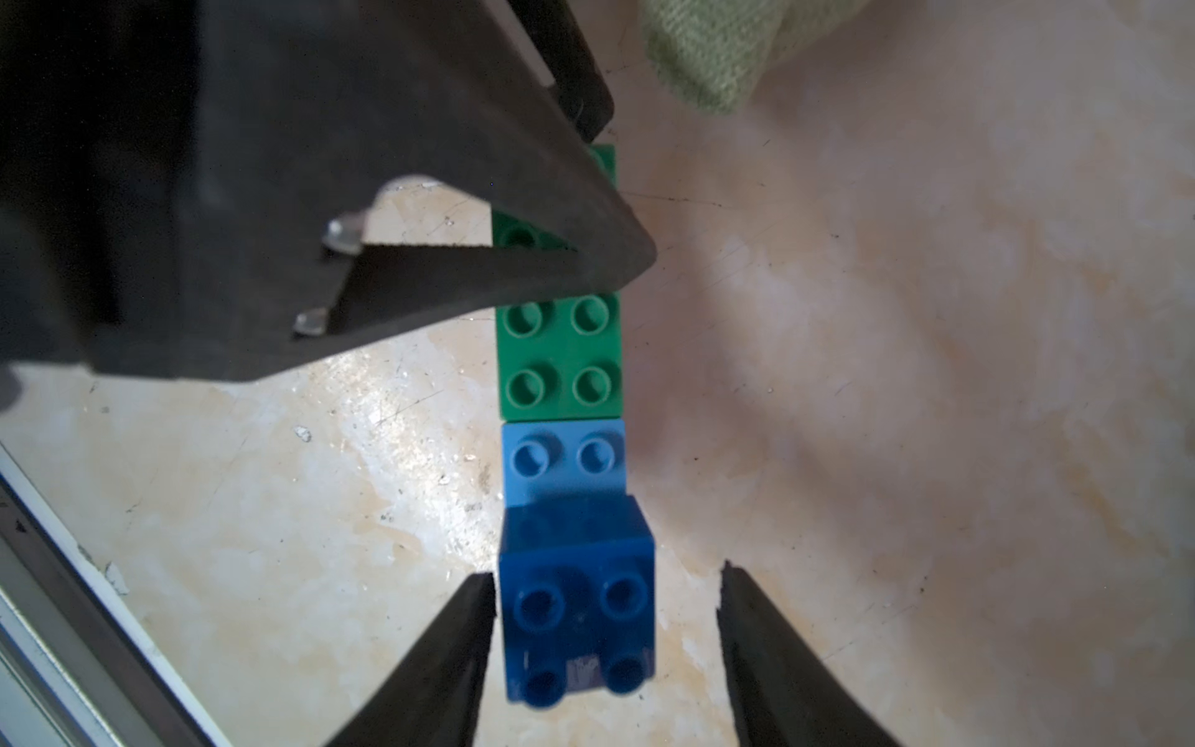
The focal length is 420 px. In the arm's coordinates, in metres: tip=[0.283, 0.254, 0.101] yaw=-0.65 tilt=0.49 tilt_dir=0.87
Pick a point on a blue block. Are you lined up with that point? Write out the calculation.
Blue block: pixel (579, 546)
Going straight down, the gripper lands at: (603, 607)
Gap right in the picture ≈ -0.006 m
Gap up in the picture ≈ 0.014 m
Picture right, in the arm's axes = (cos(yaw), sin(yaw)) = (cos(-0.65), sin(-0.65)) = (0.796, -0.605)
Picture up, in the arm's axes = (-sin(yaw), cos(yaw)) = (0.605, 0.796)
Move = gap right · picture right + gap up · picture up = -0.006 · (0.796, -0.605) + 0.014 · (0.605, 0.796) = (0.004, 0.015) m
Target = tip + move = (0.283, 0.254) + (0.004, 0.015) = (0.287, 0.269) m
Length of the move = √(0.004² + 0.015²) = 0.016 m
Lined up (within 0.02 m)? 0.016 < 0.02, so yes
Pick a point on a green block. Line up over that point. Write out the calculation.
Green block: pixel (557, 338)
Going straight down, the gripper lands at: (603, 607)
Gap right in the picture ≈ -0.011 m
Gap up in the picture ≈ 0.058 m
Picture right, in the arm's axes = (cos(yaw), sin(yaw)) = (cos(-0.65), sin(-0.65)) = (0.796, -0.605)
Picture up, in the arm's axes = (-sin(yaw), cos(yaw)) = (0.605, 0.796)
Move = gap right · picture right + gap up · picture up = -0.011 · (0.796, -0.605) + 0.058 · (0.605, 0.796) = (0.026, 0.053) m
Target = tip + move = (0.283, 0.254) + (0.026, 0.053) = (0.309, 0.307) m
Length of the move = √(0.026² + 0.053²) = 0.059 m
Lined up to begin with (within 0.02 m)? 0.059 ≥ 0.02, so no
